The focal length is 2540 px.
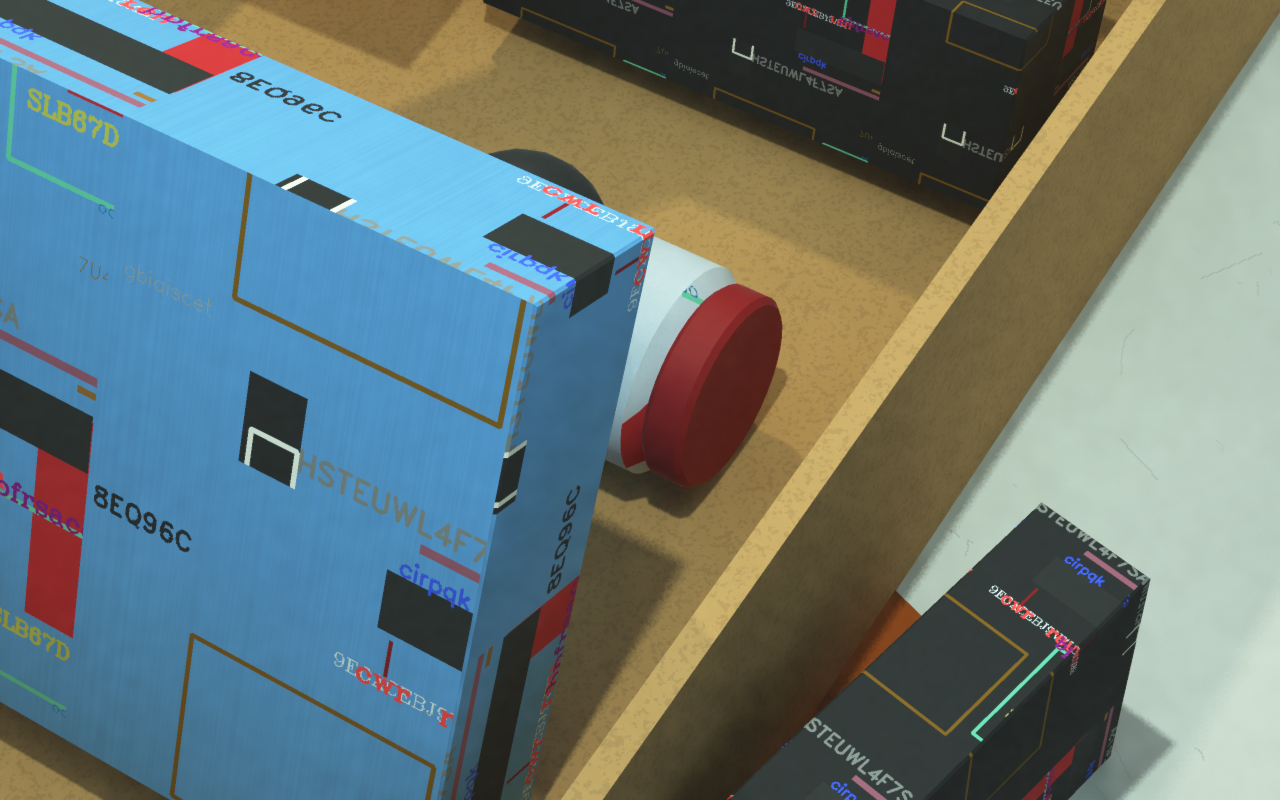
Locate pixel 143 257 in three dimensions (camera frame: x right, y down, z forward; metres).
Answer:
(-0.131, -0.037, 0.668)

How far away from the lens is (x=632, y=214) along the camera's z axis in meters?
0.913

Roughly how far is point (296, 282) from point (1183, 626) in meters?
0.319

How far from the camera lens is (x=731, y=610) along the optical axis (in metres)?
0.668

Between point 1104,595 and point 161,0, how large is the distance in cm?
48.0

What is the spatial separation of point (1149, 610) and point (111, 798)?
32.9 cm

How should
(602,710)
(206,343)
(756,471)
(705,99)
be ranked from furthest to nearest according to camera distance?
(705,99) → (756,471) → (602,710) → (206,343)

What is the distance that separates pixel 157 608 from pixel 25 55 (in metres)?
0.158

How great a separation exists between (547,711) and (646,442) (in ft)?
0.342

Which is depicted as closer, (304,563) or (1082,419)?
(304,563)

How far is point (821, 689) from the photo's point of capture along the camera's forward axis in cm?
78.1

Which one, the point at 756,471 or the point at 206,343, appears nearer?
the point at 206,343

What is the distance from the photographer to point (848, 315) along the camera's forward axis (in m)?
0.881

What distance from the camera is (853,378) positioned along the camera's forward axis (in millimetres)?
863

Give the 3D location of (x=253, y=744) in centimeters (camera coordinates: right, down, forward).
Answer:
(-10.9, 9.7, 71.6)

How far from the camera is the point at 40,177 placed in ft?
2.217

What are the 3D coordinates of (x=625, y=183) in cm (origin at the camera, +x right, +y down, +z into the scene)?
(-0.5, -7.9, 92.3)

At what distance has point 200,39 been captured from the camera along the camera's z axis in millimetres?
700

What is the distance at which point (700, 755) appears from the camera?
0.694 m

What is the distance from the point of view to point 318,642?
0.688 metres

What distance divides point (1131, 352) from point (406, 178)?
1.045 ft

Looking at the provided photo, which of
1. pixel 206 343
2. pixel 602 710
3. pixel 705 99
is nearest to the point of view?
pixel 206 343

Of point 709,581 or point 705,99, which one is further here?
point 705,99
